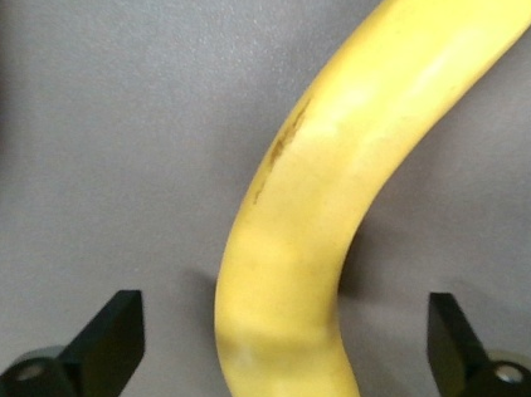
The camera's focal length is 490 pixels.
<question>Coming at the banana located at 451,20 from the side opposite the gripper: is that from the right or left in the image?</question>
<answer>right</answer>
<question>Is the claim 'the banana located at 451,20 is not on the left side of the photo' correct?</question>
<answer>yes</answer>
